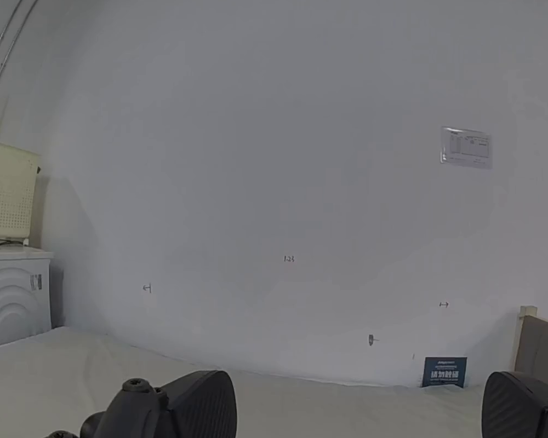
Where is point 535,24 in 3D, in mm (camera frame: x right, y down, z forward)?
(1252, -1074, 1005)

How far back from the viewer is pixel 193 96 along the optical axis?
138.6 centimetres

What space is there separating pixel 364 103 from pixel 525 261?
934mm

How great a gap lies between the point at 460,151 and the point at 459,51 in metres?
0.51

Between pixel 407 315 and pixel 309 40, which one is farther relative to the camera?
pixel 309 40

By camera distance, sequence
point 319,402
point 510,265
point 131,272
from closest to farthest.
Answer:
point 319,402 → point 510,265 → point 131,272

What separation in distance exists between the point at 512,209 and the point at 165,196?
1.47 m

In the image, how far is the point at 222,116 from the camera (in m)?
1.33

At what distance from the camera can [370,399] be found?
89.5 centimetres

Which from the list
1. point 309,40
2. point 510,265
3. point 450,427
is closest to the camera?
point 450,427

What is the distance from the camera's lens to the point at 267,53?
51.78 inches

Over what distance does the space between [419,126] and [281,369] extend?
112.2 cm

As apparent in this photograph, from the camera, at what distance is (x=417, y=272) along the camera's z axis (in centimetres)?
105.9

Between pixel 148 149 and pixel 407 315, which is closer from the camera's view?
pixel 407 315

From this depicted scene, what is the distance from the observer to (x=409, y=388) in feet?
3.17

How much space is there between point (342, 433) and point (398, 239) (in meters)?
0.71

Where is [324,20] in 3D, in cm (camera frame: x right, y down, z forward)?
(18.0, -93.0, 126.7)

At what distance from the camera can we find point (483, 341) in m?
0.95

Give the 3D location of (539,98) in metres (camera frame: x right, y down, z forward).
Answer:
(1.152, -0.590, 0.983)

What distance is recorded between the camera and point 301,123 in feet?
4.06

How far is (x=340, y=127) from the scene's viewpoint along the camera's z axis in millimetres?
1194

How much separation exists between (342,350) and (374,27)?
1402 millimetres

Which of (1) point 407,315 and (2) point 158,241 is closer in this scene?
(1) point 407,315
